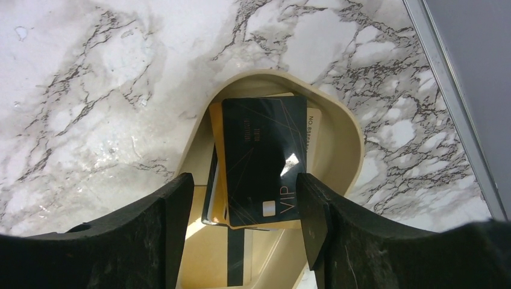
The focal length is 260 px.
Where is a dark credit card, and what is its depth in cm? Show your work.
Location: (265, 121)
Opposite edges: (264, 98), (269, 222)
Size in the image = √((269 - 264)² + (222 - 98)²) = 124 px
True size ≈ 8.4 cm
Depth = focal length × true size / size in the image = 260 × 8.4 / 124 = 17.6 cm
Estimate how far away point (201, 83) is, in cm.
17.5
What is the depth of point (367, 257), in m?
0.06
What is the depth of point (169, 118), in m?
0.18
